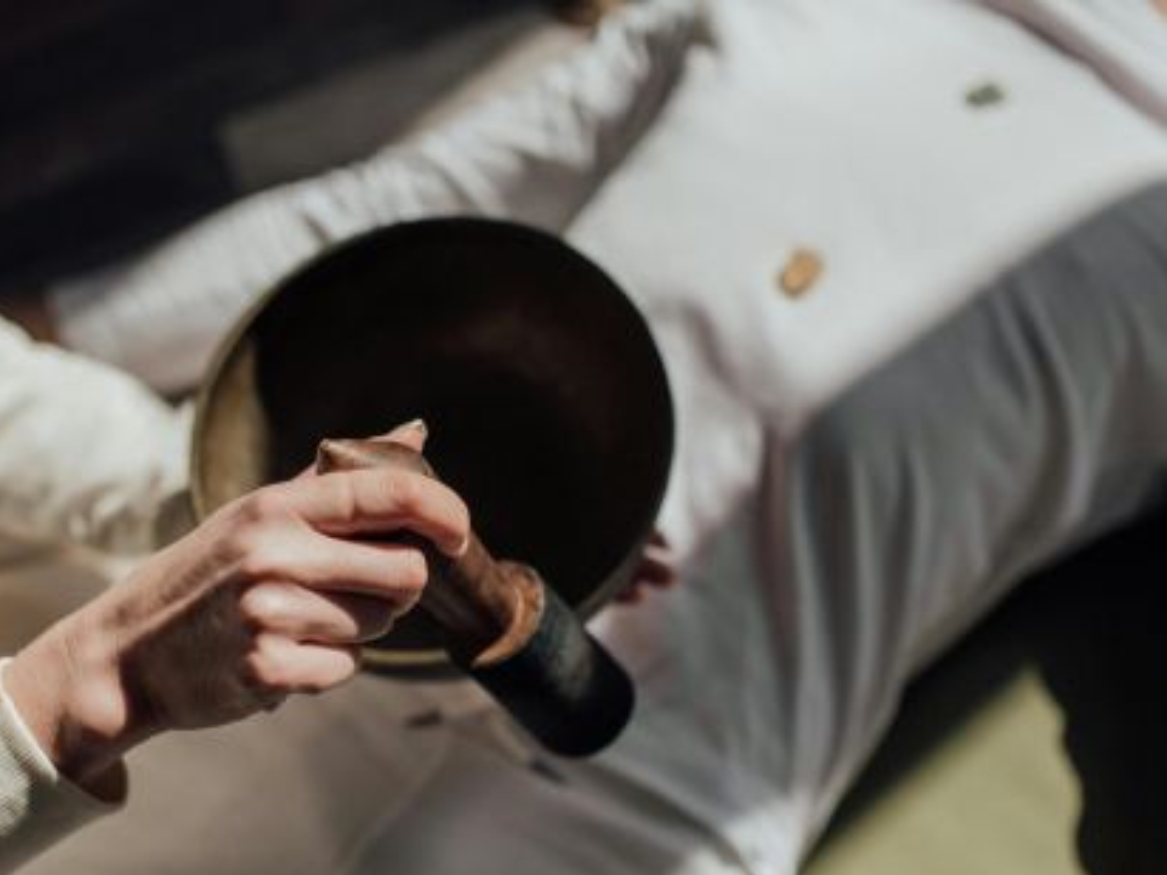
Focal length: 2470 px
Between the mallet wooden handle and the dark metal singing bowl seen at [474, 383], the greater distance from the camera belongs to the dark metal singing bowl.
Measured across, the mallet wooden handle comes to 4.7 cm.
The dark metal singing bowl seen at [474, 383] has a width of 21.6 cm.
